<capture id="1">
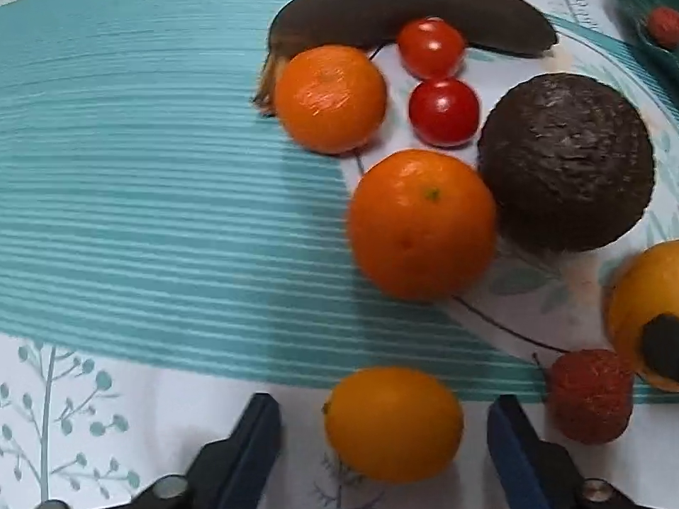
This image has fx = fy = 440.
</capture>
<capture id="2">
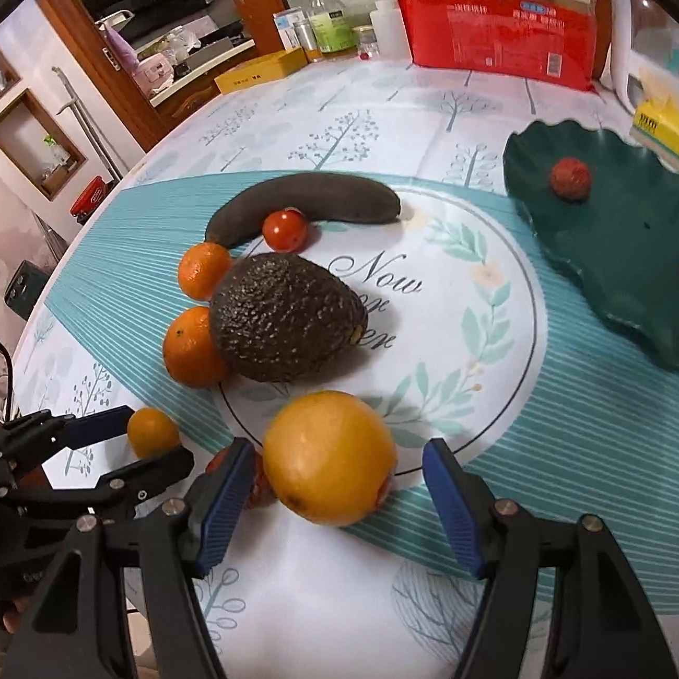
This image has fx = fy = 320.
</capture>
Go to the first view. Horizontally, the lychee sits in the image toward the right.
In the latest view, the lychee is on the right.
